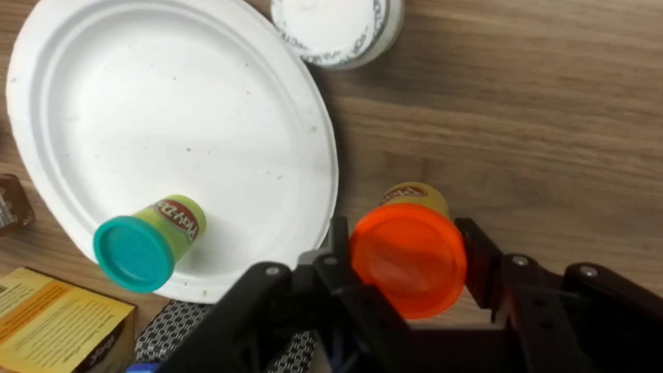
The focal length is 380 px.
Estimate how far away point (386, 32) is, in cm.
13.7
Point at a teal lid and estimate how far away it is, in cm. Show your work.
Location: (149, 243)
Endpoints: (103, 224), (163, 284)
Apparent size = sqrt((163 - 103)**2 + (284 - 224)**2) = 85 px
True size ~ 4.9 cm
Distance from the camera = focal length * true size / apparent size = 380 * 4.9 / 85 = 21.9 cm
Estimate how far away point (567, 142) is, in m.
0.20
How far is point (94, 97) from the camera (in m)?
0.25
